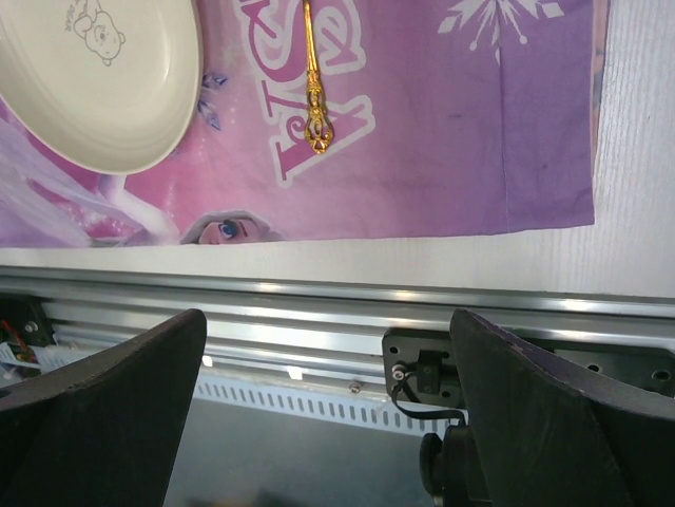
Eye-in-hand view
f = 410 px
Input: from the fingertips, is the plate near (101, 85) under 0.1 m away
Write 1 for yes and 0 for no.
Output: 0
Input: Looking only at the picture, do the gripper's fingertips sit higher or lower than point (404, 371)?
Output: higher
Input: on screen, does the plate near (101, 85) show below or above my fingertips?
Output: above
